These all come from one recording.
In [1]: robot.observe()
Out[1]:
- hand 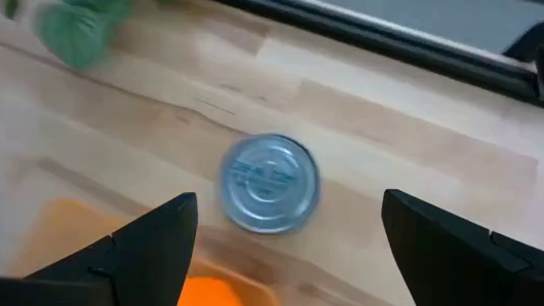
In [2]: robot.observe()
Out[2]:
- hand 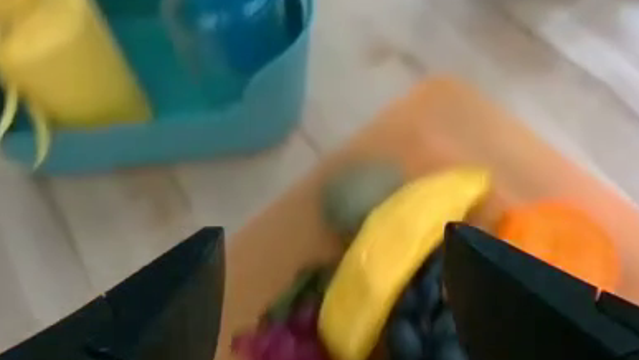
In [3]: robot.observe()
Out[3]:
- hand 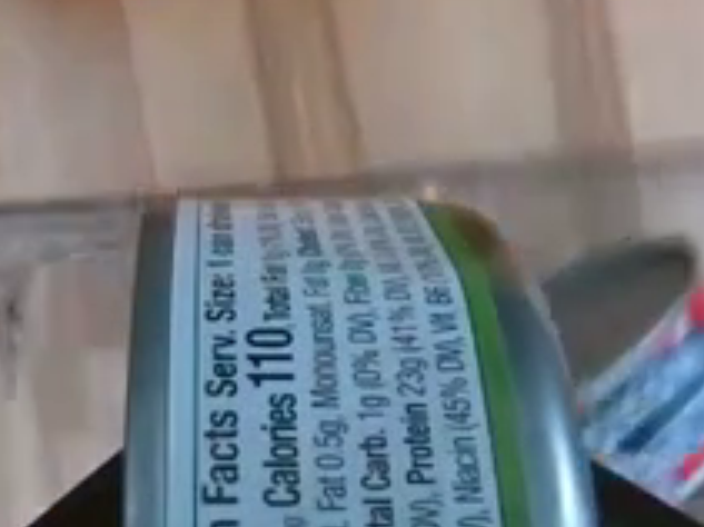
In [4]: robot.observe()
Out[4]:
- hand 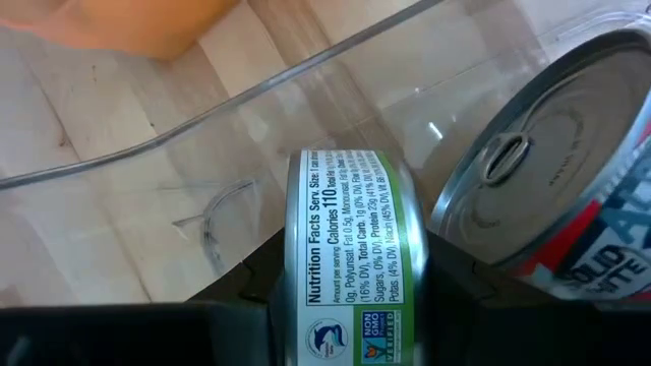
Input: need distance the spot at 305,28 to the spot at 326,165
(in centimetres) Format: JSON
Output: {"result_cm": 9.2}
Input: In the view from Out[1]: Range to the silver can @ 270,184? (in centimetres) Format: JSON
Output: {"result_cm": 26.7}
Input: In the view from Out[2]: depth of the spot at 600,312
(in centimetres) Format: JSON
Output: {"result_cm": 7.0}
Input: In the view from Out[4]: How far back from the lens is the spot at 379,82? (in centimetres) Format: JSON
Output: {"result_cm": 14.9}
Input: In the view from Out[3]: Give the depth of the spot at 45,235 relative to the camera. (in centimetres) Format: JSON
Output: {"result_cm": 29.3}
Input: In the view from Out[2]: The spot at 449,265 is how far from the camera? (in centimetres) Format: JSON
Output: {"result_cm": 10.4}
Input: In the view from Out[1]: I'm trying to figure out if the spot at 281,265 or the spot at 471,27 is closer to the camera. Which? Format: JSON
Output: {"result": "spot at 281,265"}
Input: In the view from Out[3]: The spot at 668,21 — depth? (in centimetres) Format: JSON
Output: {"result_cm": 31.2}
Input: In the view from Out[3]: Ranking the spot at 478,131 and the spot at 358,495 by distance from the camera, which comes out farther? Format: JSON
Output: {"result": "spot at 478,131"}
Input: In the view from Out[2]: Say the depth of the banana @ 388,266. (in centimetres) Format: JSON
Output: {"result_cm": 28.6}
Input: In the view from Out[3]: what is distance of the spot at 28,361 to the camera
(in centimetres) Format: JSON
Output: {"result_cm": 29.3}
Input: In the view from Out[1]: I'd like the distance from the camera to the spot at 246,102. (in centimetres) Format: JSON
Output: {"result_cm": 32.8}
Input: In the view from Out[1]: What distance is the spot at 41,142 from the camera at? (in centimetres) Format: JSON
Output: {"result_cm": 32.7}
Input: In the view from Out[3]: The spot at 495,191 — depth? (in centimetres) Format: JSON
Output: {"result_cm": 30.8}
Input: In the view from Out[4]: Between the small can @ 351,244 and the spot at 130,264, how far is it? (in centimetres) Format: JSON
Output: {"result_cm": 15.2}
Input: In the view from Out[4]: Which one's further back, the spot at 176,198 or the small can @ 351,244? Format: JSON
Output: {"result": "spot at 176,198"}
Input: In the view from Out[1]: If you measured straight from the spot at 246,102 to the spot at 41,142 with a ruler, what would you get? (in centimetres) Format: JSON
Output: {"result_cm": 20.9}
